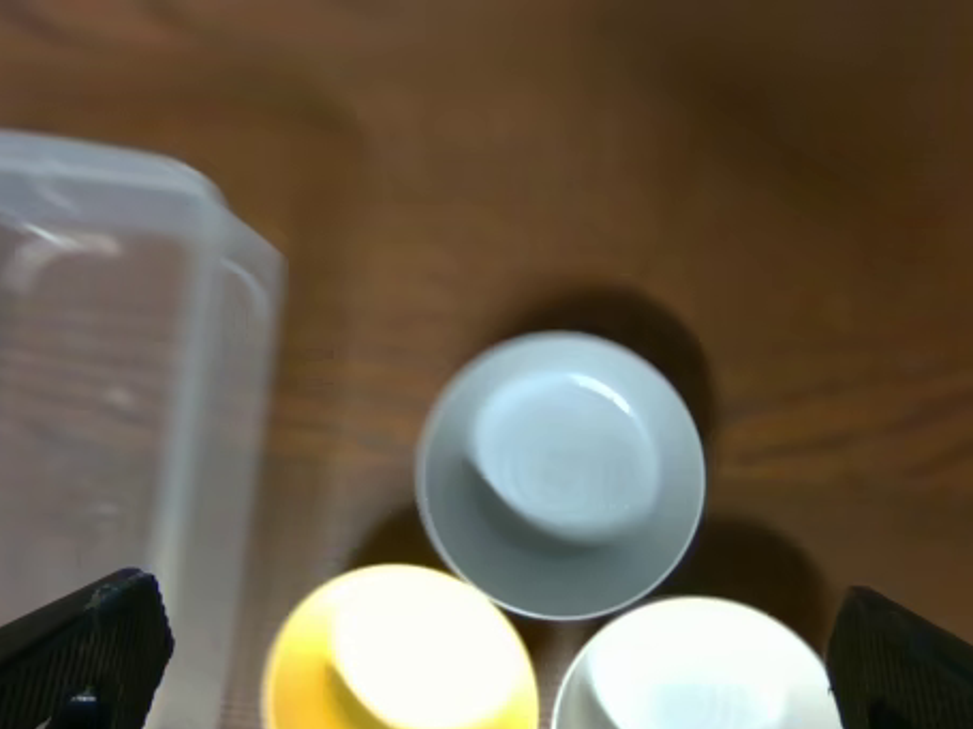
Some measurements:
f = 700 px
**Question:** Robot, how far are your fingertips from the separate yellow bowl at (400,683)?
**Answer:** Something like 274 millimeters.

**Question:** Robot, how far are your fingertips from the container at (45,281)?
**Answer:** Something like 376 millimeters.

